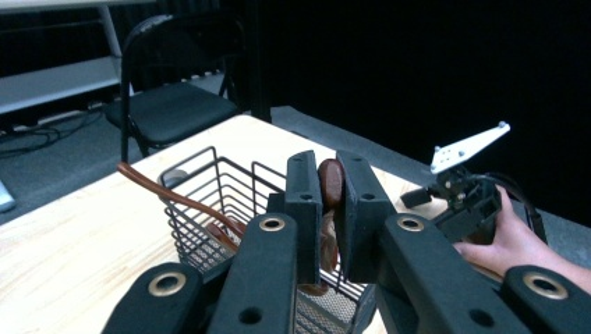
(1) depth from camera for the spot at (137, 16)
A) 181.0 cm
B) 513.2 cm
C) 304.8 cm
Solution: A) 181.0 cm
(2) Depth estimate for the spot at (24, 178), please.
A) 543.5 cm
B) 269.6 cm
C) 133.7 cm
D) 66.3 cm
Solution: C) 133.7 cm
(3) What's the depth to the spot at (261, 92)?
A) 311.8 cm
B) 151.6 cm
Solution: B) 151.6 cm
(4) Report the depth value at the spot at (266, 265).
A) 10.9 cm
B) 5.8 cm
C) 3.1 cm
D) 1.7 cm
Solution: B) 5.8 cm
(5) am i right that the spot at (251, 315) is further from camera than the spot at (62, 258)
A) No
B) Yes
Solution: A) No
(6) Is the spot at (455, 66) at less than 50 cm from the camera?
A) No
B) Yes
Solution: A) No
